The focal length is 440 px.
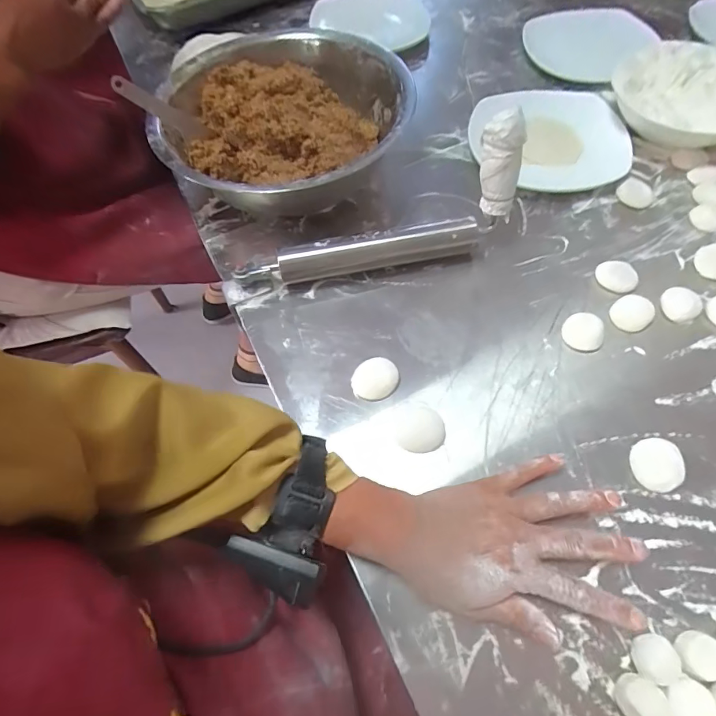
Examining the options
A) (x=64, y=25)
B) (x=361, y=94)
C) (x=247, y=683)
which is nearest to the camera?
(x=247, y=683)

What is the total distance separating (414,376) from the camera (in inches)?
16.08

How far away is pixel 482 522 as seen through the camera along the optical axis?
0.307m

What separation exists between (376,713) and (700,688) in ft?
0.752

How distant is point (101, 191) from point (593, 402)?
69.4 cm

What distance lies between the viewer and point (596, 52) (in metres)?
0.623

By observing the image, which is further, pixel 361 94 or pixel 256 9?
pixel 256 9

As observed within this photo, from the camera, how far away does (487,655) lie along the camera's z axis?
0.303 meters

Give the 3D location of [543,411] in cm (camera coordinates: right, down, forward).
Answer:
(16.1, 4.7, 38.3)

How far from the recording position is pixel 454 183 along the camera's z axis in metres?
0.556

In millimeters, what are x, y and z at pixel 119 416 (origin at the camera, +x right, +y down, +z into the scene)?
(-134, 33, 249)

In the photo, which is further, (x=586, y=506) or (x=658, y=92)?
(x=658, y=92)

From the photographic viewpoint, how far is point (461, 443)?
37.4cm

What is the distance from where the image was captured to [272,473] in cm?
27.8

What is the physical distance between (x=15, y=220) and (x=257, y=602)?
55.6 centimetres

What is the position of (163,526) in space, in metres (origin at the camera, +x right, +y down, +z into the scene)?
(-0.122, 0.106, 0.278)

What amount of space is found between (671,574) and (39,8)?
0.742m

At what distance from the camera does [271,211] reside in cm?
50.5

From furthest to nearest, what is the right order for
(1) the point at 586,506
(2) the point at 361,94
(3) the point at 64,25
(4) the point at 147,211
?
(4) the point at 147,211
(2) the point at 361,94
(3) the point at 64,25
(1) the point at 586,506

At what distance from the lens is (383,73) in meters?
0.521

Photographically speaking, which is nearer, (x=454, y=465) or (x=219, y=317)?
(x=454, y=465)

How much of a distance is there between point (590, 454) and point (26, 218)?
699 mm

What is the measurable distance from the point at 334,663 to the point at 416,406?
21.2 cm
